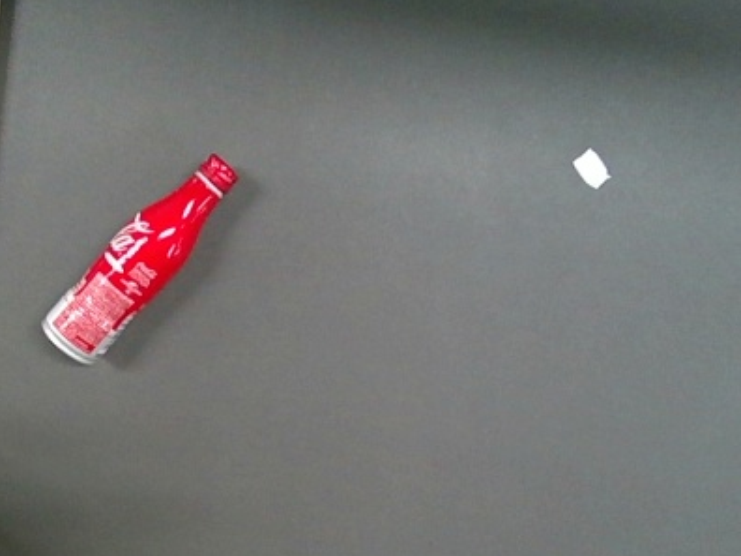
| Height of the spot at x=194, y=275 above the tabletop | 0.0 inches |
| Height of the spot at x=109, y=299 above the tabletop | 2.0 inches |
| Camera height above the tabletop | 23.3 inches |
